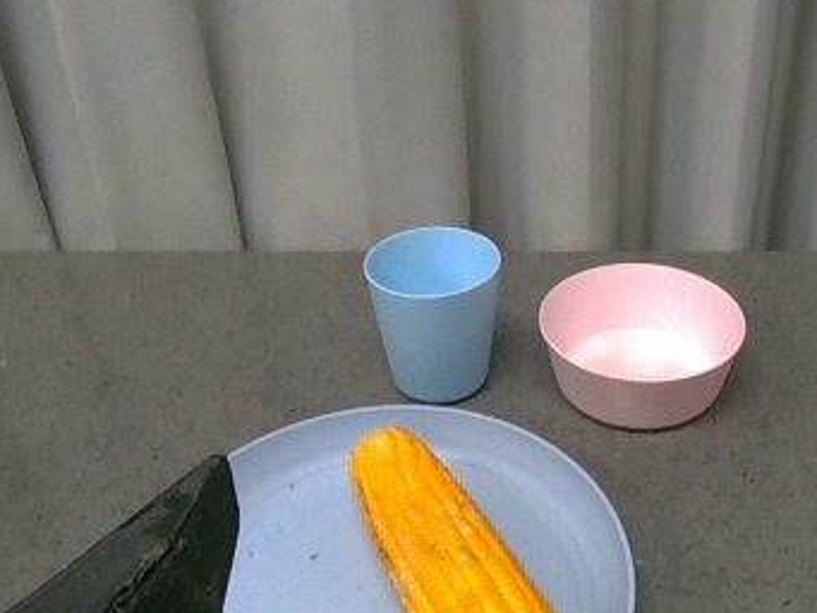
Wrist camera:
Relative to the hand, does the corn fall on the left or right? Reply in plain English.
Confirmed: left.
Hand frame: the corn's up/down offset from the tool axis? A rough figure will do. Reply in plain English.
The corn is 23 cm down.
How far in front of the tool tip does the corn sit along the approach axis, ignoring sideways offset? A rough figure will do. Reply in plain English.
Roughly 20 cm ahead of the tips.
